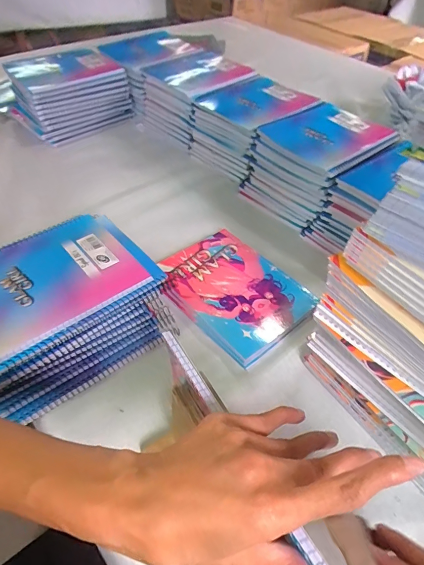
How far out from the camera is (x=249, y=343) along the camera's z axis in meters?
0.47

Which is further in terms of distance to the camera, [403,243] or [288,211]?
[288,211]

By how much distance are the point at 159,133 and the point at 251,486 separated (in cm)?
77.2

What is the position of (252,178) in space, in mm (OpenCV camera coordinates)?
(74, -191, 683)

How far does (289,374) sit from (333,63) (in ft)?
3.86

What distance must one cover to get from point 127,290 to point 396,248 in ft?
0.88

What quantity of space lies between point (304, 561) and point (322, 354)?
224 mm

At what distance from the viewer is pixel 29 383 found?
401mm

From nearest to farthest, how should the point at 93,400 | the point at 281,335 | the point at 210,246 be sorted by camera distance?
the point at 93,400 < the point at 281,335 < the point at 210,246

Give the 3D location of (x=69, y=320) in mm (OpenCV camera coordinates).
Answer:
(-145, 39, 379)

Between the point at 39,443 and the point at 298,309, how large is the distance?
35.8 cm

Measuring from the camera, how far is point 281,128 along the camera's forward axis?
65.4 centimetres

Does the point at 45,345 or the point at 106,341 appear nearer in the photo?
the point at 45,345

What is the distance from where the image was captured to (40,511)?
0.701 feet

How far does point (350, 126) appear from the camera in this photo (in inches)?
26.47

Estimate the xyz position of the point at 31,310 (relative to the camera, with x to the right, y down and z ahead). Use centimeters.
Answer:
(-18.5, 2.9, 38.4)

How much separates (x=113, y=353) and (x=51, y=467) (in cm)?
22.8

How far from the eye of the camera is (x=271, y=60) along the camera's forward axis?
3.895ft

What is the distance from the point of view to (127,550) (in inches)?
7.69

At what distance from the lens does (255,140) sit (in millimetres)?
644

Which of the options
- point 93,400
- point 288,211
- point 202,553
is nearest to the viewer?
point 202,553

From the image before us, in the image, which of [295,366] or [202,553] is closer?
[202,553]

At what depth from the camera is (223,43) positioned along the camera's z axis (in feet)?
4.63
